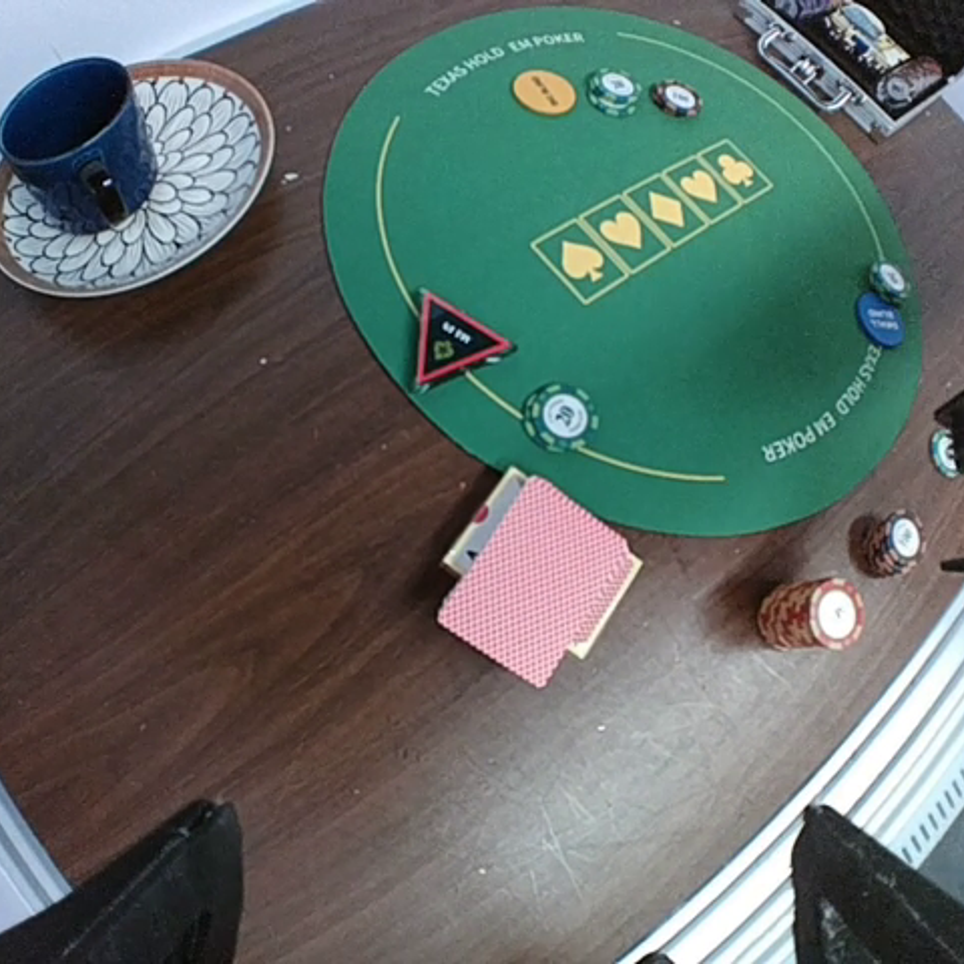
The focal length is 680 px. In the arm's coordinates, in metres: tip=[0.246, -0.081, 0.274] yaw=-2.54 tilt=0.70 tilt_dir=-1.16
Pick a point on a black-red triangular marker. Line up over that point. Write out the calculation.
Black-red triangular marker: at (458, 342)
Going straight down, the gripper lands at: (429, 727)
Gap right in the picture ≈ 0.008 m
Gap up in the picture ≈ 0.218 m
Picture right, in the arm's axes = (cos(yaw), sin(yaw)) = (cos(-2.54), sin(-2.54)) = (-0.824, -0.566)
Picture up, in the arm's axes = (-sin(yaw), cos(yaw)) = (0.566, -0.824)
Move = gap right × picture right + gap up × picture up = 0.008 × (-0.824, -0.566) + 0.218 × (0.566, -0.824) = (0.117, -0.184) m
New position = tip + move = (0.246, -0.081) + (0.117, -0.184) = (0.363, -0.265) m
Distance to move = √(0.117² + (-0.184)²) = 0.218 m
Lined up before the move (within 0.02 m)? 0.218 ≥ 0.02, so no
